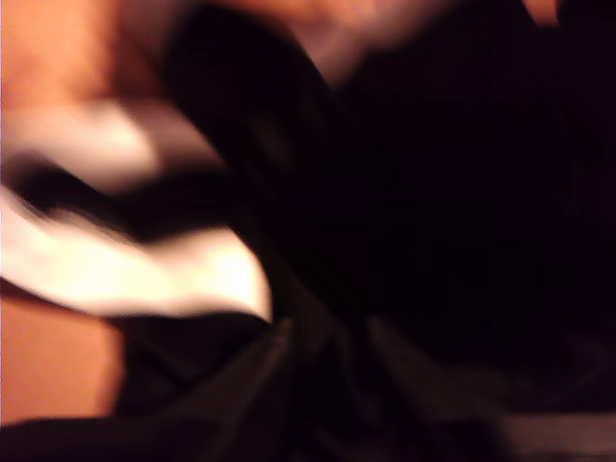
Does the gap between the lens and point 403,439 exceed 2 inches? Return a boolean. true
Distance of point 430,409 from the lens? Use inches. roughly 3.2 inches
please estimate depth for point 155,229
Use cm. roughly 17.4 centimeters
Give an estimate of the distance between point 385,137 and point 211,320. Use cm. roughly 12.0 centimeters
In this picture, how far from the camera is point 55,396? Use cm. roughly 16.6 centimeters
